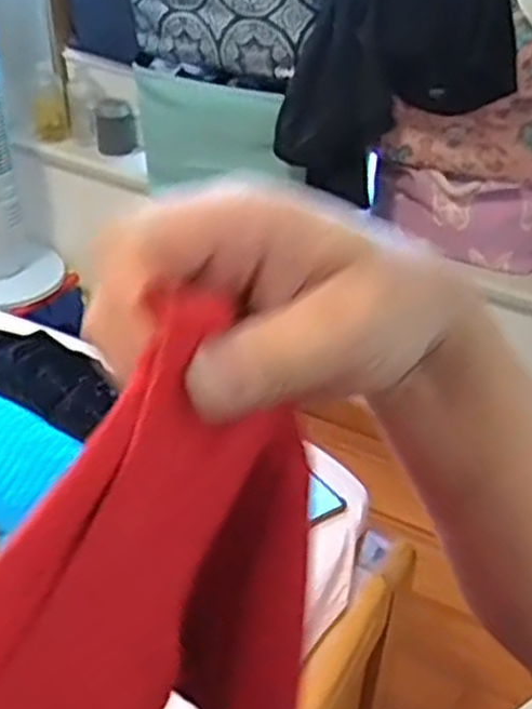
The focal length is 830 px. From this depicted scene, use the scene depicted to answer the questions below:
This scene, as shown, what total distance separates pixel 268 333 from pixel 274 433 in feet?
0.190

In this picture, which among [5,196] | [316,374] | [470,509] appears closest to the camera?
[316,374]

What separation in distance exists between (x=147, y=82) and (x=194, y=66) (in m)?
0.092

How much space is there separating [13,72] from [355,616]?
4.874ft

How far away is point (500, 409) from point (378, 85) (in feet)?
3.885

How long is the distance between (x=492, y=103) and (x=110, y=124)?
0.880m

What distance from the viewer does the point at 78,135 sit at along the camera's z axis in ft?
6.132

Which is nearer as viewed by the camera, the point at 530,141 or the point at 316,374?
the point at 316,374

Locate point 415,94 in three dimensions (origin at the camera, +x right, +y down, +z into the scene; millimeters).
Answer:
(248, -421, 1388)

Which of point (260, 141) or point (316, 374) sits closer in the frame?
point (316, 374)

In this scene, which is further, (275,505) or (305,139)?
(305,139)

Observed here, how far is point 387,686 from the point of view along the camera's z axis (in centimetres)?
127.5

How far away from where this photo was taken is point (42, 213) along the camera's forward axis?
6.404ft

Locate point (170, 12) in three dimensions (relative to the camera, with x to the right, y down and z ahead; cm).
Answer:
(-16.3, -59.5, 153.9)

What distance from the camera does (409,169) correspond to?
152.5cm

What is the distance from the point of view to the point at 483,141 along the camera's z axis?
1397mm

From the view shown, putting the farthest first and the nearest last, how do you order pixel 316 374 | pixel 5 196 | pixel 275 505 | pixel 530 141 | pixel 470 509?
pixel 5 196 > pixel 530 141 > pixel 470 509 > pixel 275 505 > pixel 316 374

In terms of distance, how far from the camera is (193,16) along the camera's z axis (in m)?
1.513

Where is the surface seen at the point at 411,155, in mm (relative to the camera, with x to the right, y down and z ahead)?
(262, -350, 1500)

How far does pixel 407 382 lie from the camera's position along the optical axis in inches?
12.66

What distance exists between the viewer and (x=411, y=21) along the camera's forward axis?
130.7 cm

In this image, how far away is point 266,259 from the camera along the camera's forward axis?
0.247 metres

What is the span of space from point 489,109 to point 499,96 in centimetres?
3.8
